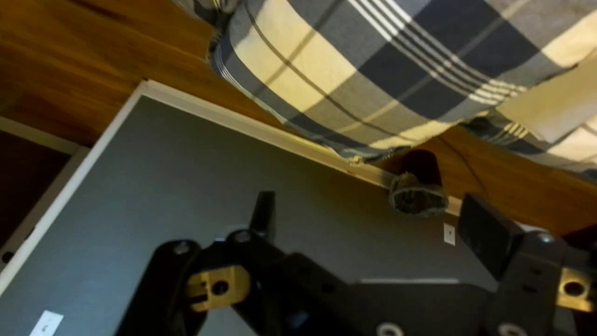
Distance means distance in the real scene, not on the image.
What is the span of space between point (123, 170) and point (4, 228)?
147.3 centimetres

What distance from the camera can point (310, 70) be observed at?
0.51 metres

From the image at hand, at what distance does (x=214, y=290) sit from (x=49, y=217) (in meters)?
1.71

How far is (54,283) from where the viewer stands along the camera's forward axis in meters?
1.34

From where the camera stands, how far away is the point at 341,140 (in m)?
0.64

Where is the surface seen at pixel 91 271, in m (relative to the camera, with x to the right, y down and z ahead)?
(-0.851, 0.415, 1.391)

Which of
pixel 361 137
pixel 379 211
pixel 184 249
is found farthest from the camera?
pixel 379 211

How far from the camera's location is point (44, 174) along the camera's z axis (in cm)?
262.5

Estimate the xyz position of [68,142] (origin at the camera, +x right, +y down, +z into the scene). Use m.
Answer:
(-1.886, -0.219, 2.785)

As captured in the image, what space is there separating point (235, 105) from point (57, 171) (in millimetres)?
1752

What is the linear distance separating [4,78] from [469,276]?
10.119 ft

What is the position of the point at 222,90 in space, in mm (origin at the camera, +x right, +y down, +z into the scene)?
(-419, -421, 1828)

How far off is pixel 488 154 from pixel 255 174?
1.18m

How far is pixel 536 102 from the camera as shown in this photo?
1.907 ft

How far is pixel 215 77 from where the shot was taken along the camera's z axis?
1.76 meters

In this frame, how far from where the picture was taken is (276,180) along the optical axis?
1.79 m

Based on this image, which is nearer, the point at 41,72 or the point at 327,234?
the point at 327,234

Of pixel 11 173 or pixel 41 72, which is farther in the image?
pixel 11 173

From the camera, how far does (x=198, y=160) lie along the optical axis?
174.2cm

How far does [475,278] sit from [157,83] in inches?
79.20

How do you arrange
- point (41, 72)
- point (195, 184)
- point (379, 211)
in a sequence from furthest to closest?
point (41, 72) → point (379, 211) → point (195, 184)

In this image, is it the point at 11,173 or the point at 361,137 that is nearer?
the point at 361,137

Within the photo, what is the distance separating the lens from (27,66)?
6.827ft
